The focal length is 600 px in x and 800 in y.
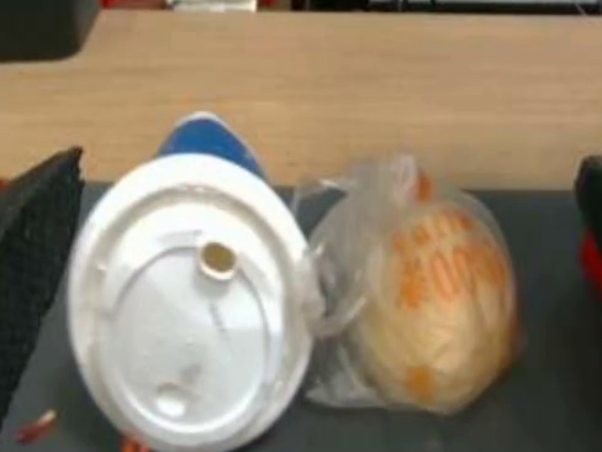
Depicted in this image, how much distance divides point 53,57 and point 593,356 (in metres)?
0.425

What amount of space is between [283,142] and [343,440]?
0.193m

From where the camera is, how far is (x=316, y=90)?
0.458 m

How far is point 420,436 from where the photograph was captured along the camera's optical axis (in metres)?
0.250

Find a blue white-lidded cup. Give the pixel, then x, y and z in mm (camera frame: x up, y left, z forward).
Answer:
[189, 321], at (-24, 39, 209)

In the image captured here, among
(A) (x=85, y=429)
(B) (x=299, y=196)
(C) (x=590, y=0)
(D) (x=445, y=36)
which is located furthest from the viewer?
(C) (x=590, y=0)

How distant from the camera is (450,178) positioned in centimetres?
37.7

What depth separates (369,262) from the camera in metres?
0.253

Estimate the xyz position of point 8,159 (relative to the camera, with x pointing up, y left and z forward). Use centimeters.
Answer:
(3.3, 19.4, 38.7)

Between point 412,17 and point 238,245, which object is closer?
point 238,245

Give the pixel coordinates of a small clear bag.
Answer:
(424, 300)

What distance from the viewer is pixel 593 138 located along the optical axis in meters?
0.412

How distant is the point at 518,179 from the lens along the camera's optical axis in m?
0.378

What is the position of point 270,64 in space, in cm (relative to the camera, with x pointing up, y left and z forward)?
(10.0, 2.5, 48.9)

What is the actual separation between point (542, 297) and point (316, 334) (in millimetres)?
140

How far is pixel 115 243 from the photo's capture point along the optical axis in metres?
0.203

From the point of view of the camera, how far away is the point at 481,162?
391 millimetres

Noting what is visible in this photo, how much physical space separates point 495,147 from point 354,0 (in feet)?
6.124

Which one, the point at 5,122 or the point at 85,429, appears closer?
the point at 85,429
